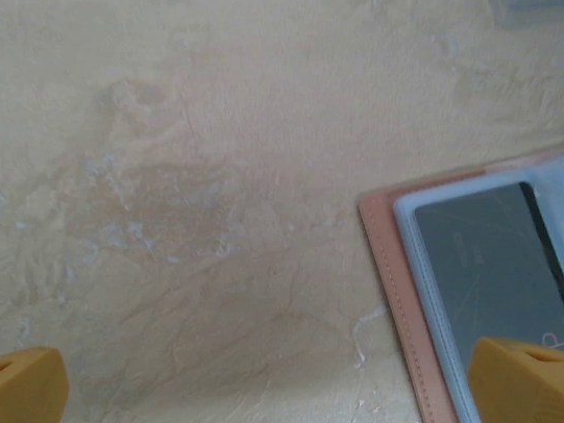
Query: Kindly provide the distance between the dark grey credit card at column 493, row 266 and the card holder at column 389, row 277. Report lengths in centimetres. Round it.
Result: approximately 4 centimetres
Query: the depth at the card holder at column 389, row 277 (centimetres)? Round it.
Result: approximately 17 centimetres
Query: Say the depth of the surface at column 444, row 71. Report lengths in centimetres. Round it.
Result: approximately 20 centimetres
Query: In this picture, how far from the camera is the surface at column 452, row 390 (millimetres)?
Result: approximately 164 millimetres
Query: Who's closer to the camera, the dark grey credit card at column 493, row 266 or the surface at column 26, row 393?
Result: the surface at column 26, row 393
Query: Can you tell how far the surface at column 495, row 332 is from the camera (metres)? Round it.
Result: approximately 0.16 metres
